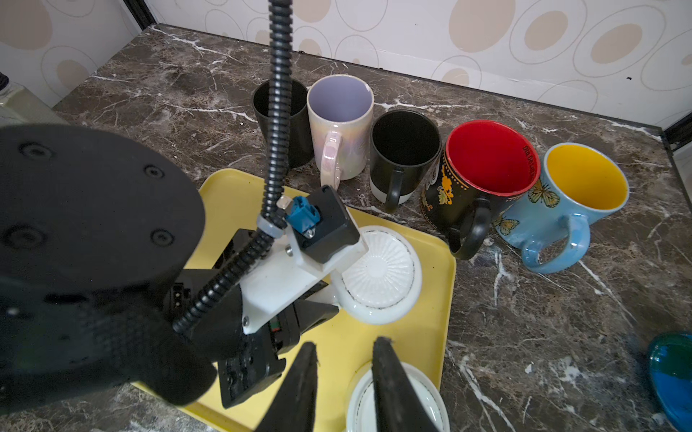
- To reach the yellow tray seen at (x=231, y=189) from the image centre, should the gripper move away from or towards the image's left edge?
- Towards
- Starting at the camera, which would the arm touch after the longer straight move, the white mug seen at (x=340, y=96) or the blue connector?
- The white mug
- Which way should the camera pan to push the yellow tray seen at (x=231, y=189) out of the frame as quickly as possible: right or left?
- Right
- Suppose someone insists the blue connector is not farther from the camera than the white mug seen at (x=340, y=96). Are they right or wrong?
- Right
